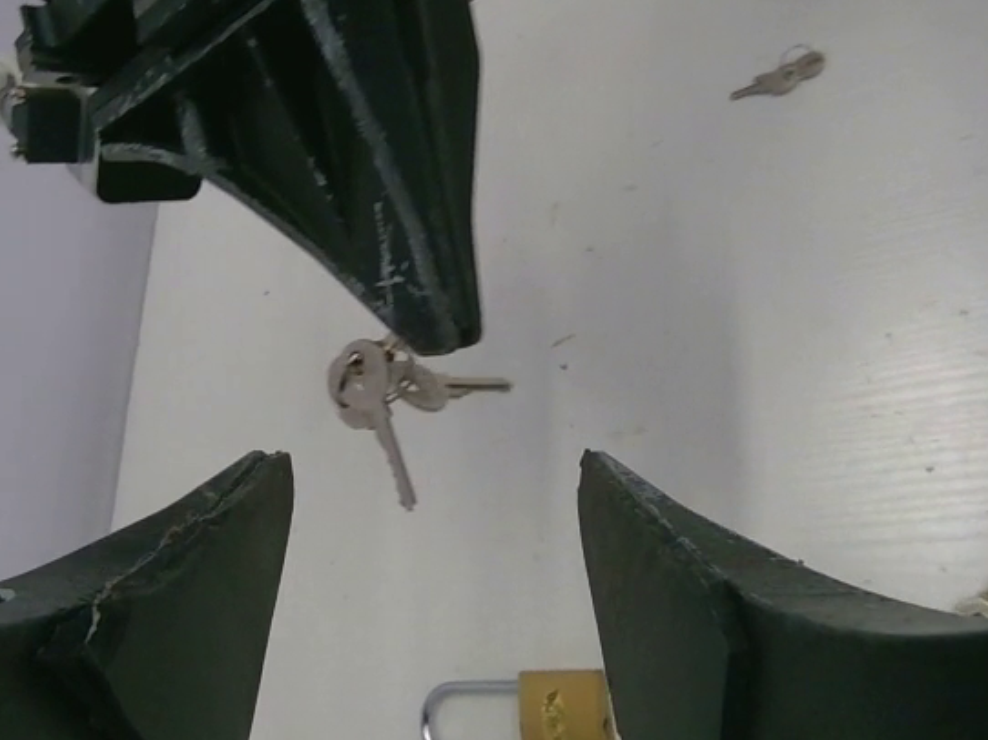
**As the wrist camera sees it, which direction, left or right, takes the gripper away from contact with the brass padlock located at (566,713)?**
left

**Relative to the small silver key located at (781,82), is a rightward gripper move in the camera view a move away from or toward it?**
toward

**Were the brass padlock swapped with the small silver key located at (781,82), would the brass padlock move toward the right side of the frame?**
yes

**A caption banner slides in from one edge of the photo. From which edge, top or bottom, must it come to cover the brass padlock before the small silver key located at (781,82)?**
bottom

